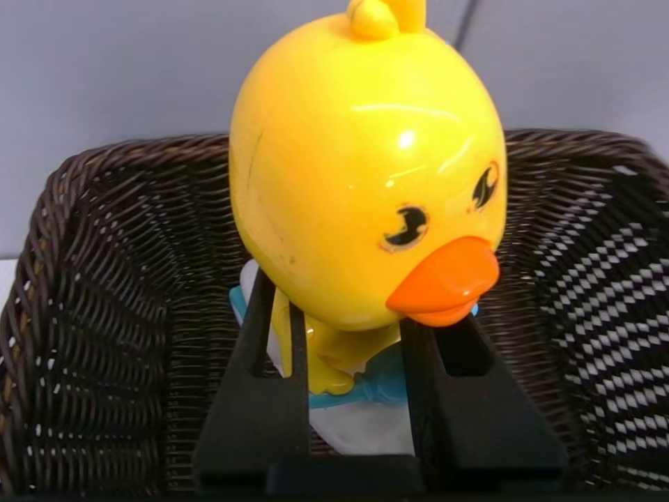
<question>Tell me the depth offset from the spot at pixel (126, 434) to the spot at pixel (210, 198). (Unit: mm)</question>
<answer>31 mm</answer>
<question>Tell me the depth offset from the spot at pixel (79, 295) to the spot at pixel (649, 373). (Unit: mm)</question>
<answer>37 mm</answer>
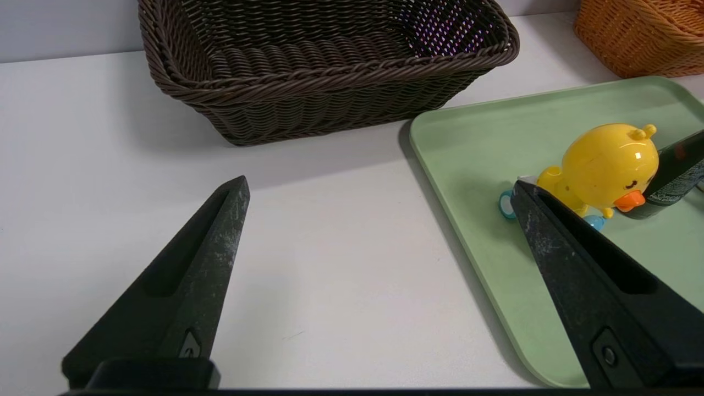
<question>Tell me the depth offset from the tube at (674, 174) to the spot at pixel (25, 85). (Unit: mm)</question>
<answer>68 mm</answer>
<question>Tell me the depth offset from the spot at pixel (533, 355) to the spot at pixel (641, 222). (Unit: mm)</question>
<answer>75 mm</answer>
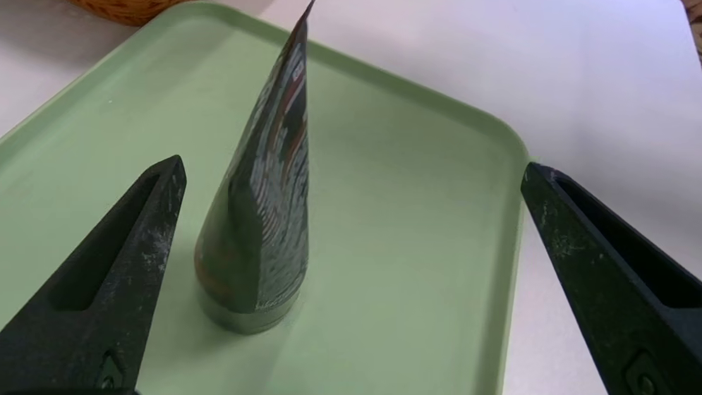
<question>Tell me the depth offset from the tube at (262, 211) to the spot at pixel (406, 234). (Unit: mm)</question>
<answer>137 mm</answer>
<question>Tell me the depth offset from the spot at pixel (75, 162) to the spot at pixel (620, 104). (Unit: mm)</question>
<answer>160 mm</answer>
